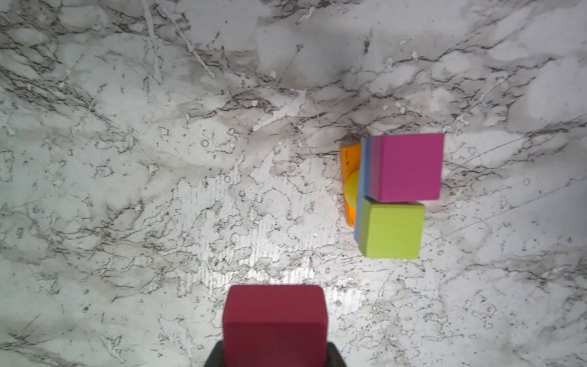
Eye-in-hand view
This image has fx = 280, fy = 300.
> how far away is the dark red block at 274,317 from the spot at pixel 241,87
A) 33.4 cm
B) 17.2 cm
B
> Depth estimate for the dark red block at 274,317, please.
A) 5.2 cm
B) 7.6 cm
B
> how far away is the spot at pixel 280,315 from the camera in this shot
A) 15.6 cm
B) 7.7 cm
B
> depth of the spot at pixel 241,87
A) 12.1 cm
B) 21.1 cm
B
